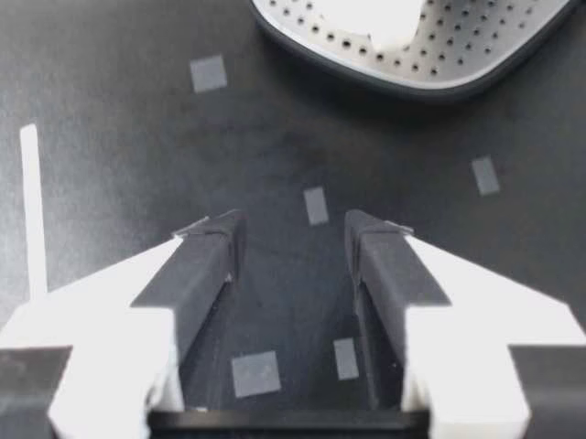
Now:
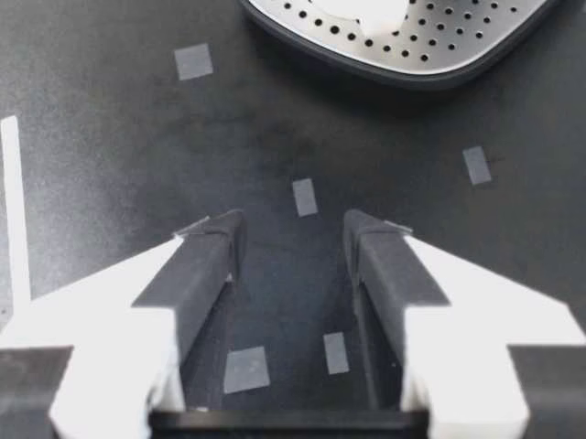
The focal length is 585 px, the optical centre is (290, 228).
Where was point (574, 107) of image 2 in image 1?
[580, 120]
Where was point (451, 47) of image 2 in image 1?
[460, 61]
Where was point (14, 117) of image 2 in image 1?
[33, 126]
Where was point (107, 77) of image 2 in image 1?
[124, 88]
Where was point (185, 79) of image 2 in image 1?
[200, 90]
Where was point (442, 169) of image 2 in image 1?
[451, 180]
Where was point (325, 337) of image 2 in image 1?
[335, 342]
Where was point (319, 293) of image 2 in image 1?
[329, 300]
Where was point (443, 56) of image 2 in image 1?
[452, 70]
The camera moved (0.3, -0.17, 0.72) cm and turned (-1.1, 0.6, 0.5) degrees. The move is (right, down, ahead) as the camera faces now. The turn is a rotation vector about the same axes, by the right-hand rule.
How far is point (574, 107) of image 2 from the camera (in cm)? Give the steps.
Match in image 1: (580, 120)
Lens distortion: small
Corrected for the turn = (580, 120) rotated by (1.1, -0.6, -0.5) degrees = (572, 106)
Shift in x = 572 - 574 = -2 px, too small to triangulate
Estimated depth ~ 29.8 cm
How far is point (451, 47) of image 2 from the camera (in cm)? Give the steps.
Match in image 1: (460, 61)
Lens distortion: small
Corrected for the turn = (460, 61) rotated by (1.1, -0.6, -0.5) degrees = (453, 48)
Shift in x = 453 - 451 = 2 px, too small to triangulate
Estimated depth ~ 28.0 cm
